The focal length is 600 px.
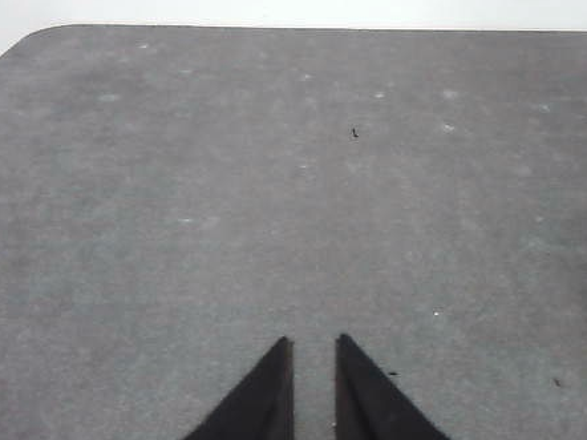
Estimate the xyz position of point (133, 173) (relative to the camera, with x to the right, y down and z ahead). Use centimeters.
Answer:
(-11.1, -3.2, 42.2)

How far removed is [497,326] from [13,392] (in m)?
0.22

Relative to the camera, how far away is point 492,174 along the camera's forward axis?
0.42 metres

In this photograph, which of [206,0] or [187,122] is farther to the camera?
[206,0]

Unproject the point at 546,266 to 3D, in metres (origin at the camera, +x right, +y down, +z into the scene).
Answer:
(0.142, 0.026, 0.335)

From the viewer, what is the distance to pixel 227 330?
11.57 inches

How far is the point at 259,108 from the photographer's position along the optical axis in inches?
20.29

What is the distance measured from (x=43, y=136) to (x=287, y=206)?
0.21 m

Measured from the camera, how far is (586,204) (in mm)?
389

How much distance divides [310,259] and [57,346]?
0.14 m

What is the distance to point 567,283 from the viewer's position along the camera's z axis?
0.32 m

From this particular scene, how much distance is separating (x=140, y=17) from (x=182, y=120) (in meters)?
0.27

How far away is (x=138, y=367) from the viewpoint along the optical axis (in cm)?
27.5

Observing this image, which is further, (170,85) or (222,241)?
(170,85)

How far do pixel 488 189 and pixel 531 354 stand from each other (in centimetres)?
15.1

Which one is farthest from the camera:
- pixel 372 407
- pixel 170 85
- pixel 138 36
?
pixel 138 36

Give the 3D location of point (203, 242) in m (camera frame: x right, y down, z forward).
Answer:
(-0.052, 0.013, 0.354)

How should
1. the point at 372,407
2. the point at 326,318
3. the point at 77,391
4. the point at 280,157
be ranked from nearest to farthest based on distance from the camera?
1. the point at 372,407
2. the point at 77,391
3. the point at 326,318
4. the point at 280,157

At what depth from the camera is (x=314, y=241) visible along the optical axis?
355mm

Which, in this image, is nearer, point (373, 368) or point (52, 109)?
point (373, 368)

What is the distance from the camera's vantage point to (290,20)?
0.70m

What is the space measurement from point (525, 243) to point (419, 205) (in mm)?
70

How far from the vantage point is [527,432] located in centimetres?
24.4
